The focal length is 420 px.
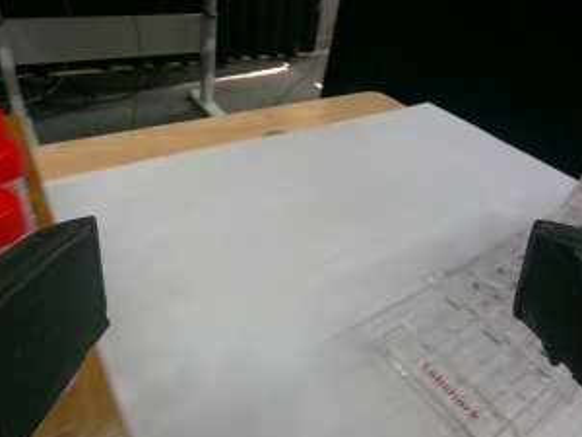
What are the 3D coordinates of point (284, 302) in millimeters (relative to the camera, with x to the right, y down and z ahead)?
(-5, 56, 286)

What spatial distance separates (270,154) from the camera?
43.8 centimetres

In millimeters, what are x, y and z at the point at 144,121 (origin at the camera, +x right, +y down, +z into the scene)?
(-607, -401, 1710)

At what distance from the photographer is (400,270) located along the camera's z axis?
0.330m

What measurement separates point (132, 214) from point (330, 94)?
138.1 cm

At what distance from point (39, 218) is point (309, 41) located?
2646 mm

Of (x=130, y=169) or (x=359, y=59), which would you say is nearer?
(x=130, y=169)

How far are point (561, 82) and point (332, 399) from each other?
886mm

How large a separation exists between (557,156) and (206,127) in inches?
29.53

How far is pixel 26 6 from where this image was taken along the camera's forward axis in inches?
60.77

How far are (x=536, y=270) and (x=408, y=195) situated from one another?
34.2 centimetres

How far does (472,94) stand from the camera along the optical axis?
112.2cm

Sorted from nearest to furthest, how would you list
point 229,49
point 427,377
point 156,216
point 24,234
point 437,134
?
1. point 24,234
2. point 427,377
3. point 156,216
4. point 437,134
5. point 229,49

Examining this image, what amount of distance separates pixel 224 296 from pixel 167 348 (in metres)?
0.053

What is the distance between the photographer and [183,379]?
9.06 inches

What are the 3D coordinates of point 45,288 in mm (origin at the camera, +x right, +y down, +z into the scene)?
(-40, 11, 66)

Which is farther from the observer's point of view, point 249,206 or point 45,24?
point 45,24

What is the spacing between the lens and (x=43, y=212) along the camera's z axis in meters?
0.193

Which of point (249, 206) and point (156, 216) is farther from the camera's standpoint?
point (249, 206)

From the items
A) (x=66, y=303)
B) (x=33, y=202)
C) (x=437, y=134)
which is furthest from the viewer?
(x=437, y=134)

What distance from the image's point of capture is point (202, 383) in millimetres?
231

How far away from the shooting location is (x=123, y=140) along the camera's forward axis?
0.451 meters

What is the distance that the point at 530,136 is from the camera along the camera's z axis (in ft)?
3.116
